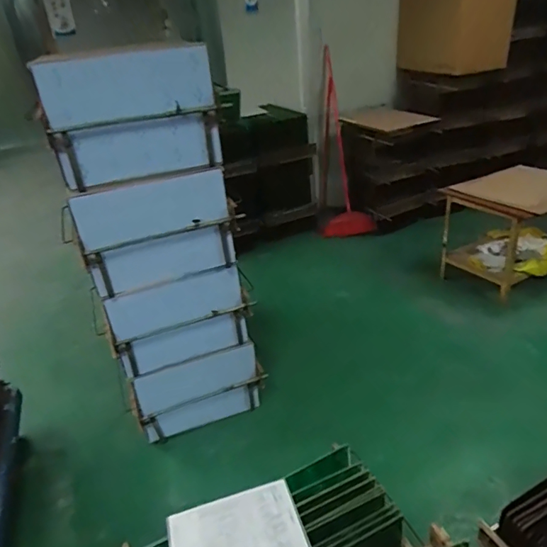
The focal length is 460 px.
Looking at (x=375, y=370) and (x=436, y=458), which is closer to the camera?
(x=436, y=458)

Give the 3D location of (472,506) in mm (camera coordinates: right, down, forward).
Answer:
(653, 762, 1518)

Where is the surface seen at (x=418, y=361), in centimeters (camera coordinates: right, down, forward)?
(63.0, 38.4, 201.6)

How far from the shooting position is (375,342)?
2093 mm

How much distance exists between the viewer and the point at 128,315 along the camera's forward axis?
1.537 m

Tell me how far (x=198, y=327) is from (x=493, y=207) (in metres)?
1.606

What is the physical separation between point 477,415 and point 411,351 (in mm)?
388

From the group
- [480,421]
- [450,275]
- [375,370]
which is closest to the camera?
[480,421]

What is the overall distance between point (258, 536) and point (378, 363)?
3.464ft

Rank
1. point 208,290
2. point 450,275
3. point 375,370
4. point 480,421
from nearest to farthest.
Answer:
point 208,290 < point 480,421 < point 375,370 < point 450,275

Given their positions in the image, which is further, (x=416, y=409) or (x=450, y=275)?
(x=450, y=275)

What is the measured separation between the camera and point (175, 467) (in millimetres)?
1710

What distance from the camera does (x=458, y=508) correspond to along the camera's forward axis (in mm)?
1520

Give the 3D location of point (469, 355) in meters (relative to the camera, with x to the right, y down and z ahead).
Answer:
(0.874, 0.365, 2.068)

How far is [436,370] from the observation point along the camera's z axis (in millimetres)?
1975

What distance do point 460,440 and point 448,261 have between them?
3.834ft

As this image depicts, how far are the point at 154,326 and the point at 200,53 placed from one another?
861mm

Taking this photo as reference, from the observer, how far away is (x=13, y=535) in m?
1.520

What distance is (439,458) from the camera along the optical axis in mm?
1646

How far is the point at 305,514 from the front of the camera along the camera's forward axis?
1.119 meters

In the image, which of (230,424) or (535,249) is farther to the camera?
(535,249)

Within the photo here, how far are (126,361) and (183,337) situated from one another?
20.8 centimetres

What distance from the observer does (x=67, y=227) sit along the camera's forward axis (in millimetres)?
1405
